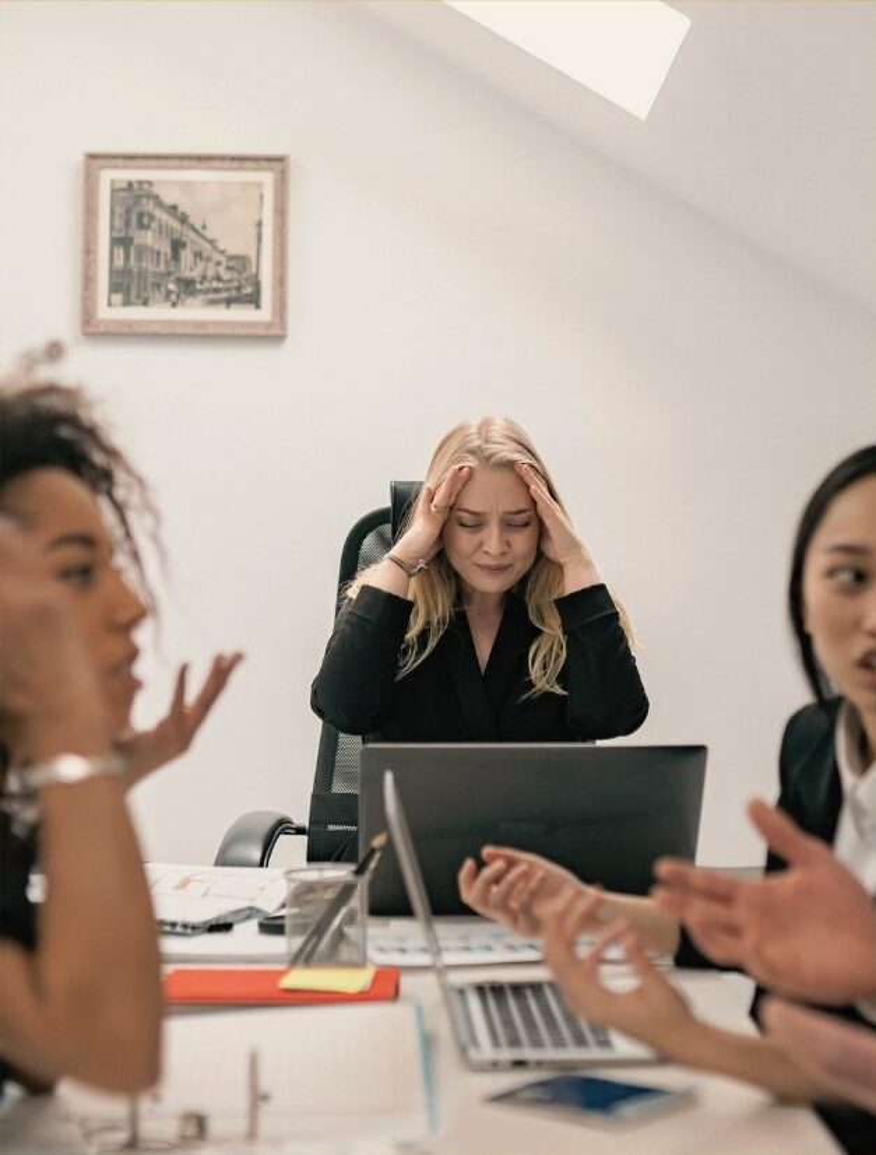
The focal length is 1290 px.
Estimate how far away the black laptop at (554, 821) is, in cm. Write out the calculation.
Endpoints: (358, 831), (698, 829)
Physical span ≈ 37.8 cm
Span in pixels = √((698 - 358)² + (831 - 829)²) = 340 px
Distance from the camera = focal length × physical span / span in pixels = 1290 × 37.8 / 340 = 143.4 cm
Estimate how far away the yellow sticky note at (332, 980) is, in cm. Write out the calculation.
Endpoints: (278, 981), (373, 980)
Physical span ≈ 9.3 cm
Span in pixels = √((373 - 278)² + (981 - 980)²) = 95 px
Distance from the camera = focal length × physical span / span in pixels = 1290 × 9.3 / 95 = 126.3 cm
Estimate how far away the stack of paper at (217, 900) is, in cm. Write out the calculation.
Endpoints: (152, 894), (286, 894)
Physical span ≈ 17.2 cm
Span in pixels = 286 - 152 = 134 px
Distance from the camera = focal length × physical span / span in pixels = 1290 × 17.2 / 134 = 165.6 cm
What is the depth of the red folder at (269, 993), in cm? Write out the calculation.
Endpoints: (164, 987), (399, 987)
Physical span ≈ 22.5 cm
Span in pixels = 399 - 164 = 235 px
Distance from the camera = focal length × physical span / span in pixels = 1290 × 22.5 / 235 = 123.5 cm
